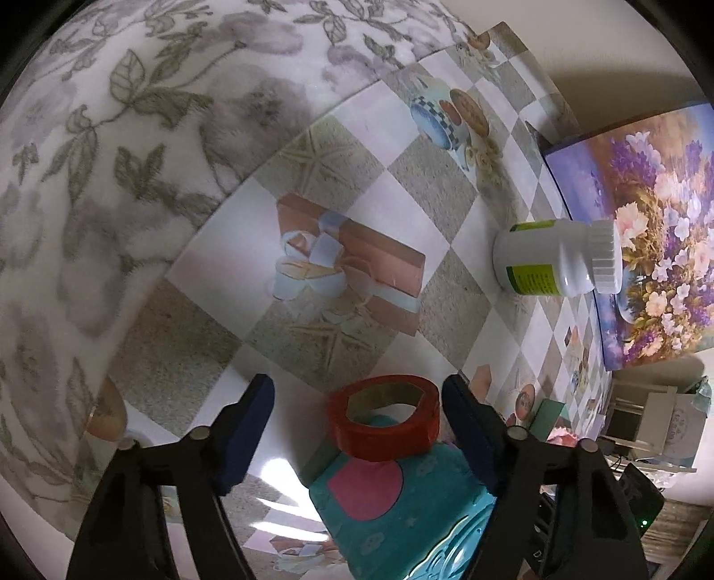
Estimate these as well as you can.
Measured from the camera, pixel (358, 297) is 5.7 inches away.
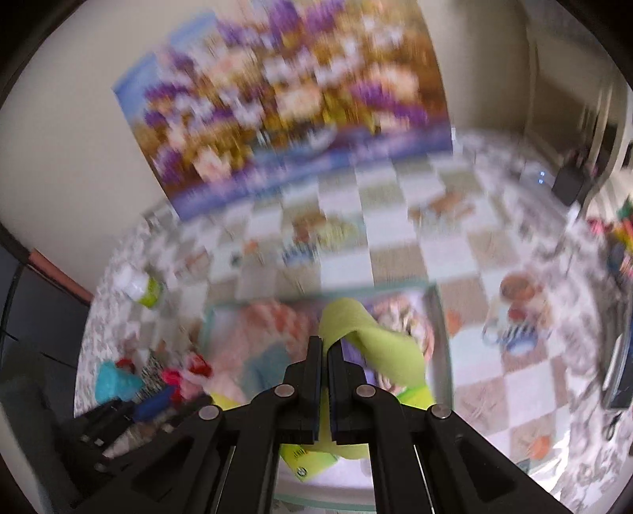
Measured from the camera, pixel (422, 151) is 13.9 inches away.
